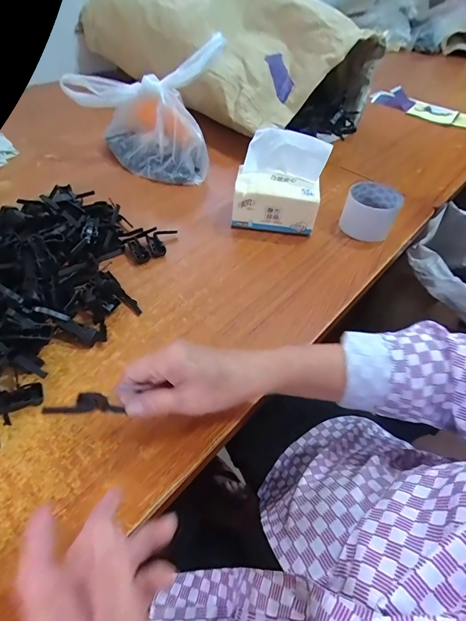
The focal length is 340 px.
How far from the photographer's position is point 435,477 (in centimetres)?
26.5

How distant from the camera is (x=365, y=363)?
306 mm

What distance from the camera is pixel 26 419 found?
34.3 centimetres

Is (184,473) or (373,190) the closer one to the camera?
(184,473)

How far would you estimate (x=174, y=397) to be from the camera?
28.7 cm

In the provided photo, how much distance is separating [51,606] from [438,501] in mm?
253

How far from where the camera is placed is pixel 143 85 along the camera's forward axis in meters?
0.598

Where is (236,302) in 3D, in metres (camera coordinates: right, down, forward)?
(0.005, -0.010, 0.460)

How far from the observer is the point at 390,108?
962 mm

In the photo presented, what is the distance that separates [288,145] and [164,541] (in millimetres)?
496

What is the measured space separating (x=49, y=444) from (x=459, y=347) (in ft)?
1.274

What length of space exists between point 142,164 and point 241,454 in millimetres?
557

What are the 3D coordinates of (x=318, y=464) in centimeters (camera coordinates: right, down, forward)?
(9.0, 16.1, 35.8)

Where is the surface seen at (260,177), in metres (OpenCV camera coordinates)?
(0.041, -0.202, 0.520)

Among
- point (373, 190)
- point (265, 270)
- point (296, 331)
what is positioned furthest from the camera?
point (373, 190)

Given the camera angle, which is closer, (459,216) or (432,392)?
(432,392)

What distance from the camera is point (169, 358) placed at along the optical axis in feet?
0.942

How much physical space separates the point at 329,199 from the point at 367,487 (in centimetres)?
49.3

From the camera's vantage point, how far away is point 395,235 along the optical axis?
58.3cm

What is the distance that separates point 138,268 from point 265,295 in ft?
0.611

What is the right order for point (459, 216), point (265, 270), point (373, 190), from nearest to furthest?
1. point (265, 270)
2. point (373, 190)
3. point (459, 216)

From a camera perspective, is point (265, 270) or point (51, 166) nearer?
point (265, 270)

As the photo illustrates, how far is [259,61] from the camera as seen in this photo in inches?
27.67
